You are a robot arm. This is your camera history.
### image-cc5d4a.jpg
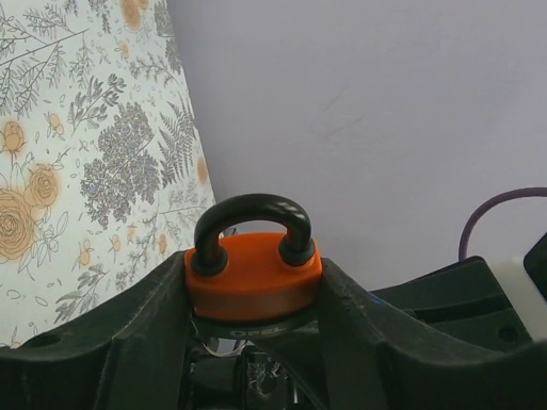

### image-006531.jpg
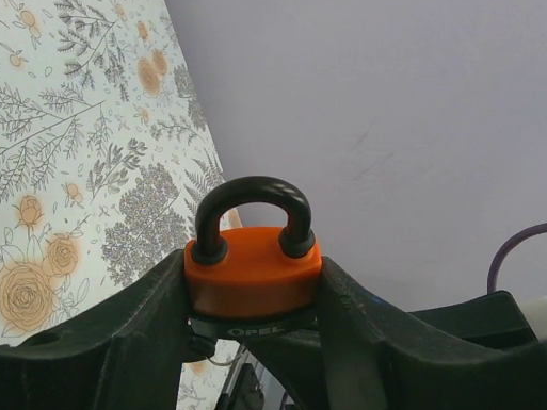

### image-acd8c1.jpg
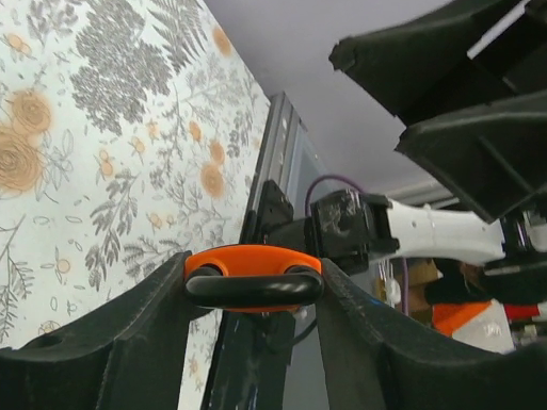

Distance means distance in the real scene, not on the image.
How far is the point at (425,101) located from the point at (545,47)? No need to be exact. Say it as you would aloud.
sixty-one millimetres
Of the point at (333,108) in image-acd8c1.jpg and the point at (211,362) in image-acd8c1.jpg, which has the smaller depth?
the point at (211,362) in image-acd8c1.jpg
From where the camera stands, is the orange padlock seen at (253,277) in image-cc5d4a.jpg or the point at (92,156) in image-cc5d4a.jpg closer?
the orange padlock seen at (253,277) in image-cc5d4a.jpg
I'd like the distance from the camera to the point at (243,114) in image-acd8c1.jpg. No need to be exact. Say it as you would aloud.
five hundred fifty-seven millimetres
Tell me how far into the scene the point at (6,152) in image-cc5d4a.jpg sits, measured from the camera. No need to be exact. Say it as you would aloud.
two hundred fifty-four millimetres
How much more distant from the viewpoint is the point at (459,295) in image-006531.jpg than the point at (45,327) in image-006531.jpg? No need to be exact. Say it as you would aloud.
three hundred seventy-five millimetres
